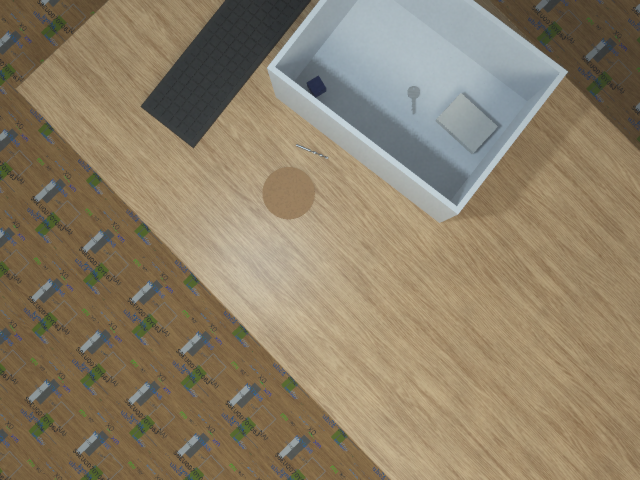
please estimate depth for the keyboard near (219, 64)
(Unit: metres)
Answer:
1.52 m.
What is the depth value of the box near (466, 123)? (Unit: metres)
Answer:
I'd say 1.50 m.
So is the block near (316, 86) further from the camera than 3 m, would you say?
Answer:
No
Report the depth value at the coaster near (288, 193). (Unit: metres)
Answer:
The coaster near (288, 193) sits about 1.52 m away.
